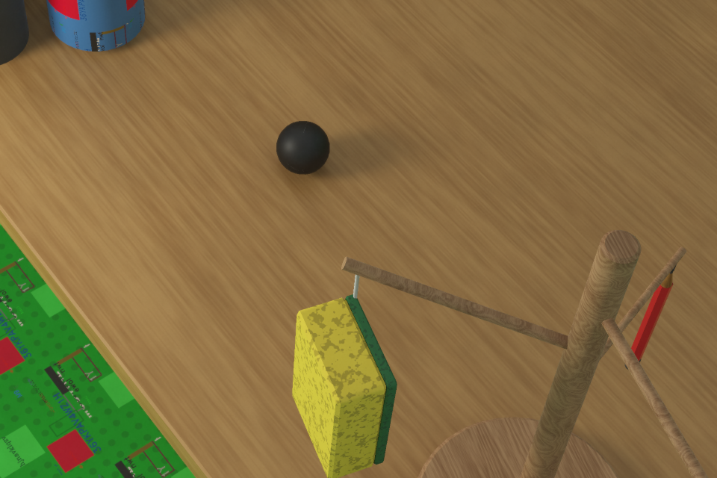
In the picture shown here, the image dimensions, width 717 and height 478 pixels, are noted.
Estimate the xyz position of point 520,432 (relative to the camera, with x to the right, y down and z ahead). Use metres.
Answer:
(0.115, 0.137, 1.046)

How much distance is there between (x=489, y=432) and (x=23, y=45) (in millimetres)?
519

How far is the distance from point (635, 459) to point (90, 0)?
0.559 m

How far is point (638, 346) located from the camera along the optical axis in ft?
3.269

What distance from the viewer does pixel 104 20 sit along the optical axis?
1.210m

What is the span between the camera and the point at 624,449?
3.475ft

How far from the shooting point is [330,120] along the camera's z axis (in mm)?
1219

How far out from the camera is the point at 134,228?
45.03 inches

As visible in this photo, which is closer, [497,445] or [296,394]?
[296,394]

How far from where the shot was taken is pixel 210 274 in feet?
3.687

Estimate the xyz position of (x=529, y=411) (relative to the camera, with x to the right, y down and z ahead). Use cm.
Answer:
(12.4, 12.5, 107.2)

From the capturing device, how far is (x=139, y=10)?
1236 mm

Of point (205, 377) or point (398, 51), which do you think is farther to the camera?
point (398, 51)

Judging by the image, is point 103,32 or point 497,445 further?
point 103,32

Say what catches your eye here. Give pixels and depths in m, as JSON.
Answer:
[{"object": "sponge", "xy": [342, 386], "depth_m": 0.789}, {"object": "ball", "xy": [302, 147], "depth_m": 1.152}]

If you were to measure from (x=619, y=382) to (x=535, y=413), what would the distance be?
0.071m

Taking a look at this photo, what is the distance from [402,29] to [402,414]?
1.241 feet

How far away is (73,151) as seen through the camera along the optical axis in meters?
1.184
